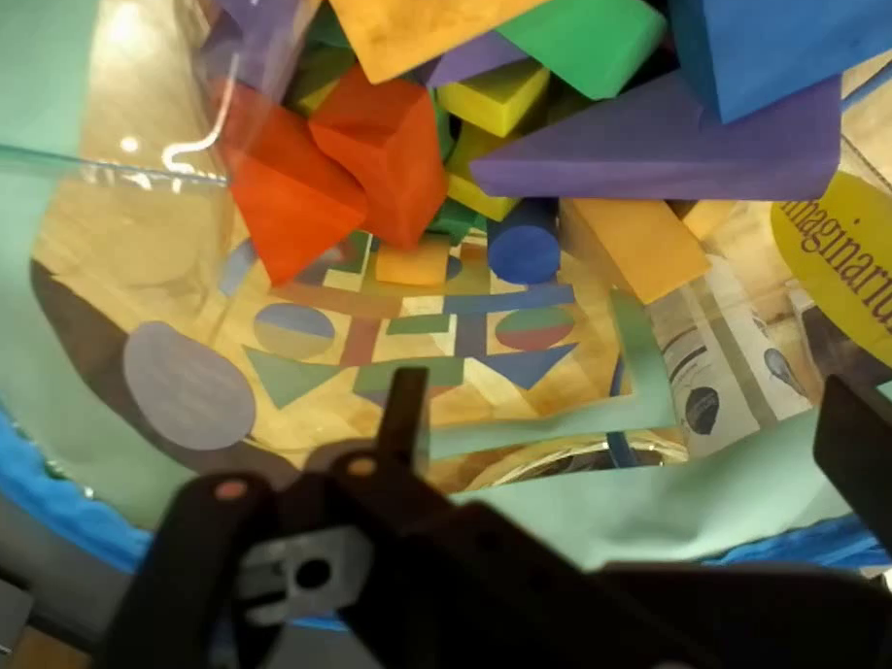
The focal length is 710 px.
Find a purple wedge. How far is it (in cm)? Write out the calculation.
Pixel: (670, 150)
Opposite edges: (533, 132), (838, 139)
Apparent size = √((838 - 533)² + (139 - 132)²) = 305 px
True size ≈ 12.1 cm
Depth = focal length · true size / apparent size = 710 · 12.1 / 305 = 28.2 cm
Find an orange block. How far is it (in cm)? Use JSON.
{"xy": [447, 4], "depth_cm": 23.9}
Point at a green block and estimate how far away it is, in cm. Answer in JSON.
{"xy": [598, 32], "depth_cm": 25.1}
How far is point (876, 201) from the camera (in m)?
0.313
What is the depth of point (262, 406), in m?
0.278
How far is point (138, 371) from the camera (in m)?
0.238
